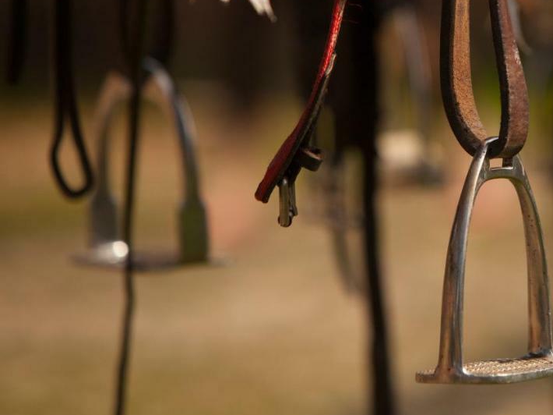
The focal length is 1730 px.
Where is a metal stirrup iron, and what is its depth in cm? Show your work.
Position in the image: (106, 202)
Edge pixels: (146, 60), (148, 270)
Span in pixels = √((148 - 146)² + (270 - 60)²) = 210 px
True span ≈ 15.7 cm
Depth = focal length · true span / span in pixels = 1730 · 15.7 / 210 = 129.3 cm
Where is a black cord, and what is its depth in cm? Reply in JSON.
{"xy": [64, 31], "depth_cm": 120.9}
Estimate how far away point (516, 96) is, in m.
0.965
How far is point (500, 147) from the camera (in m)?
0.950
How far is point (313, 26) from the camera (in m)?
1.520
